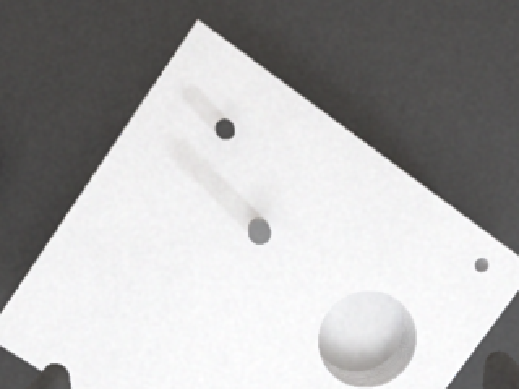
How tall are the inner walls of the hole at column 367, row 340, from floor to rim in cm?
2 centimeters

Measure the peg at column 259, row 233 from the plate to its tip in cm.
2 centimeters

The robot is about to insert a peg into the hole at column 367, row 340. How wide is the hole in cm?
4 centimeters

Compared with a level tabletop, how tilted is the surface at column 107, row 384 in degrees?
0°

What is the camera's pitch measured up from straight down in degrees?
2°

